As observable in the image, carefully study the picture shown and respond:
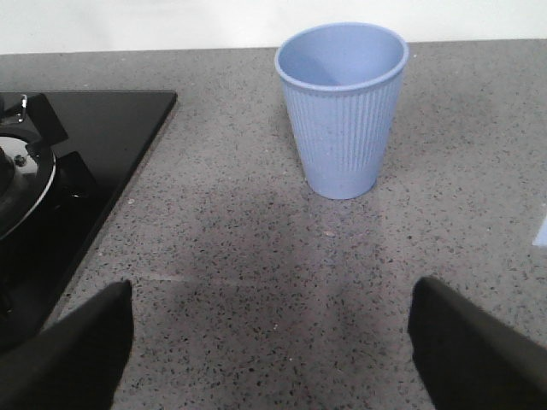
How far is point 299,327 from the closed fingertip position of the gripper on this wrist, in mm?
146

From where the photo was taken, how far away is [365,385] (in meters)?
0.23

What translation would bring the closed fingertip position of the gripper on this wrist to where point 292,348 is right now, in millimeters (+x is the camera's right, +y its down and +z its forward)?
(9, 57, 128)

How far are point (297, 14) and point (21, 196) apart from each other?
334mm

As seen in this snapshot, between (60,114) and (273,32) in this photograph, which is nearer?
(60,114)

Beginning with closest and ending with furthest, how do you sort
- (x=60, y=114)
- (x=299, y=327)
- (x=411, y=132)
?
(x=299, y=327) → (x=411, y=132) → (x=60, y=114)

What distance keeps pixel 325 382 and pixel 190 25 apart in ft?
1.42

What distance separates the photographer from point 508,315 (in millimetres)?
244

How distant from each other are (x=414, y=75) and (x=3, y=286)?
1.313 ft

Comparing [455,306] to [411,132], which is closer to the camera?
[455,306]

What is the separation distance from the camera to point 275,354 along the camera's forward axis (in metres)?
0.24

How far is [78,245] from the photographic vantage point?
31.3 centimetres

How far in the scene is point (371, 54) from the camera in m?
0.29

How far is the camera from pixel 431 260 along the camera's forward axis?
0.28 meters

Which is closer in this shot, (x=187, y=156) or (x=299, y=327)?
(x=299, y=327)

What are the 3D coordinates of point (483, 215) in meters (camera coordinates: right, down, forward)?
(0.145, 0.014, 0.295)

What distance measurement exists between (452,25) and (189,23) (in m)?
0.30

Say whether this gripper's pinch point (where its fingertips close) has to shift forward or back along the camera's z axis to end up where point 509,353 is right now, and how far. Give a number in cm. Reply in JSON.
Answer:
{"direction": "back", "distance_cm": 4.1}

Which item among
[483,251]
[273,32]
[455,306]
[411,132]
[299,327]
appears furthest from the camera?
[273,32]

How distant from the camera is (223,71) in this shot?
481mm

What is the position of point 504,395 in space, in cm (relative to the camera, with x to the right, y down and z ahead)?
(4.0, 3.5, 7.4)

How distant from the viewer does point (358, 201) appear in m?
0.32

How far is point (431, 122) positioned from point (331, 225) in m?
0.15

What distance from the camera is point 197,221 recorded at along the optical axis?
0.33 m

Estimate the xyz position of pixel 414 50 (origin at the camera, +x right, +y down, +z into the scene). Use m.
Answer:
(0.149, -0.158, 0.457)

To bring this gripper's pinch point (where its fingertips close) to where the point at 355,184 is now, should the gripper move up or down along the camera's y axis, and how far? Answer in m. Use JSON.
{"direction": "up", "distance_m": 0.040}

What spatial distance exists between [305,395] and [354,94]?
0.550 feet
